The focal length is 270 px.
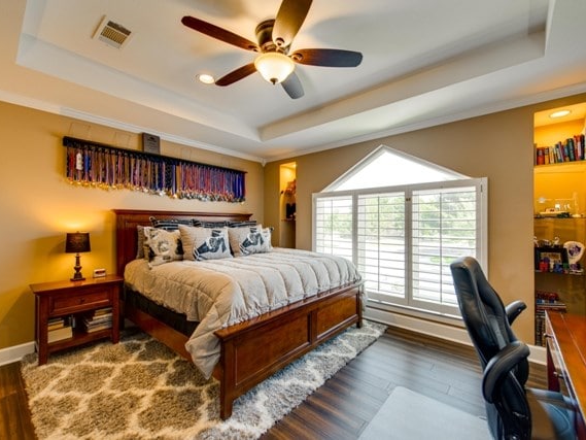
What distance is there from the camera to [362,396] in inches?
81.9

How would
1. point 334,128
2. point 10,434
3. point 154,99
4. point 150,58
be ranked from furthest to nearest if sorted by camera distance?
point 334,128
point 154,99
point 150,58
point 10,434

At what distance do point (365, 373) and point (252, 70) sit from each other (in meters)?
2.65

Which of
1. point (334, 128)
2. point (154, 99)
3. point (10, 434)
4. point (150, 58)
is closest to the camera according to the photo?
point (10, 434)

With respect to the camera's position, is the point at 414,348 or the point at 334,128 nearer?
the point at 414,348

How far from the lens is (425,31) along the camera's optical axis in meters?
2.04

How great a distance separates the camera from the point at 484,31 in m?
2.05

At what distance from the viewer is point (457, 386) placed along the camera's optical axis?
7.25 ft

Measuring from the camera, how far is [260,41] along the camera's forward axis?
6.62 ft

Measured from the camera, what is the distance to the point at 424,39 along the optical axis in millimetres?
2134

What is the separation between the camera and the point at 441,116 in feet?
10.3

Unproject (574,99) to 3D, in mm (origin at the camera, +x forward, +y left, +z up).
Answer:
(2496, -2516, 1079)

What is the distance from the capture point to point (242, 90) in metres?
2.90

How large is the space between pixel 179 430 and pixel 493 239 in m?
3.19

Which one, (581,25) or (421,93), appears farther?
(421,93)

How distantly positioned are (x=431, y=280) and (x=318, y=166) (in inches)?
89.7

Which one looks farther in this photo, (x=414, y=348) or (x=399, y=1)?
(x=414, y=348)

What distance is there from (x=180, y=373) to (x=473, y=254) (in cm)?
306

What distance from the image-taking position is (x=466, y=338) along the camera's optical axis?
298cm

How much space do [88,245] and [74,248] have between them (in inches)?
4.3

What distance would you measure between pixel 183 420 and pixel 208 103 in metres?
3.06

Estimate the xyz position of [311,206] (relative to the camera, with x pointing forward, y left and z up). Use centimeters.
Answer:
(440, -29, 21)

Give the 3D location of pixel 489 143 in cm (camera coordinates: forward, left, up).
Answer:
(289, -204, 79)
